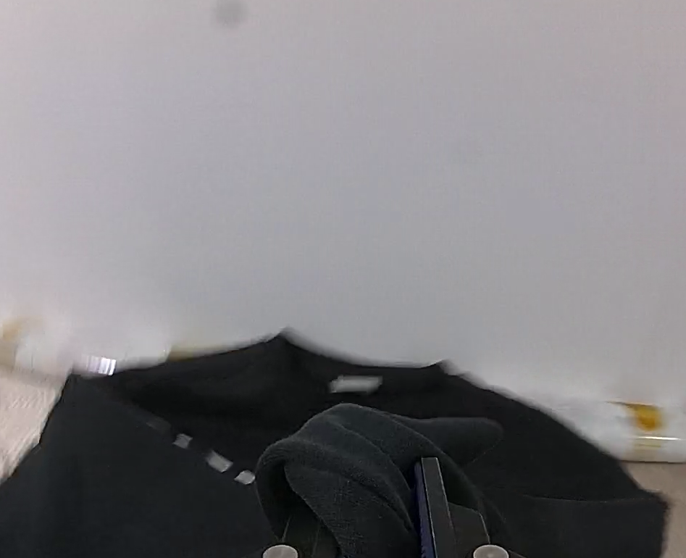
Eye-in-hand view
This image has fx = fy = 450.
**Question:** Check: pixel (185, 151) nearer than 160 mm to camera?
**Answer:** no

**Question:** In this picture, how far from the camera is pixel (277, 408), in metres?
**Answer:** about 0.408 m

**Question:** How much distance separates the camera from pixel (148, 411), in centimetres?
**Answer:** about 38.3 cm

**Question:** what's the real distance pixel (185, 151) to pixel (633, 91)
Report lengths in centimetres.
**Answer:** about 45.1 cm

